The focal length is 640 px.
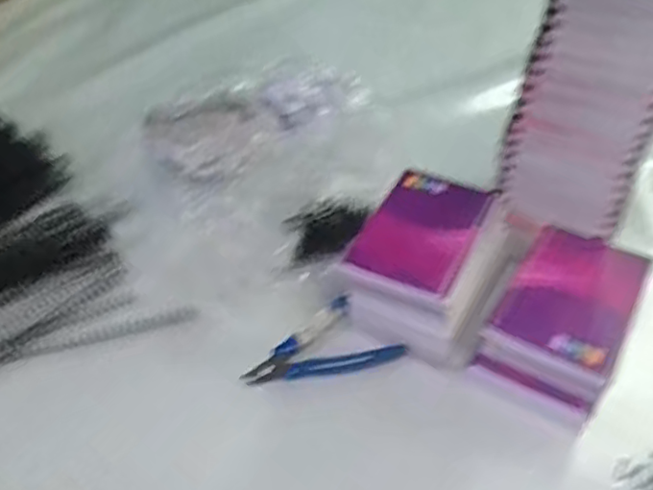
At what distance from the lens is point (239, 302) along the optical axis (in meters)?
0.508

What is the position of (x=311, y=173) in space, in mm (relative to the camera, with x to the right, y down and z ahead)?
(-14, -67, 599)

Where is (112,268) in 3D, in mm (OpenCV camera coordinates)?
(-184, 20, 544)

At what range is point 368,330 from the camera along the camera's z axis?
48.9 centimetres

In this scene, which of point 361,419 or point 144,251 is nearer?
point 361,419

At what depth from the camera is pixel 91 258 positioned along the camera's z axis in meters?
0.550

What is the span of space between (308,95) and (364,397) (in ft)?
1.013

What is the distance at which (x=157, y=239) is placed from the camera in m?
0.561

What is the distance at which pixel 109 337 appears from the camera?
494 mm

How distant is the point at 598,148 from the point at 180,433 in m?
0.363

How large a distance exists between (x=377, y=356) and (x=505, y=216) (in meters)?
0.154

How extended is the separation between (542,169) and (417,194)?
9.5cm

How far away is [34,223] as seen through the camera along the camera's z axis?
0.579 metres

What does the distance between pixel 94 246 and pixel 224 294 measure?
13.5cm

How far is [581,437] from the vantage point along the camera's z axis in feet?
1.361

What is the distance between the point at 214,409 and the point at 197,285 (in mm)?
108

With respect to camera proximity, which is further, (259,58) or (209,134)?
(259,58)

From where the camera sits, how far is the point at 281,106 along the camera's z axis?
0.619 m

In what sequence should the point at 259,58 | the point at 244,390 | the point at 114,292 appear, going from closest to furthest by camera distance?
the point at 244,390 < the point at 114,292 < the point at 259,58

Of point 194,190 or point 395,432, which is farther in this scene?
point 194,190

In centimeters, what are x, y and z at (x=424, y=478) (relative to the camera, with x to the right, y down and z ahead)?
(6.4, 15.3, 42.6)

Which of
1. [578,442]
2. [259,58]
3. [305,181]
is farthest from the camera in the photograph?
[259,58]

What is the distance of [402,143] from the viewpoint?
920 mm
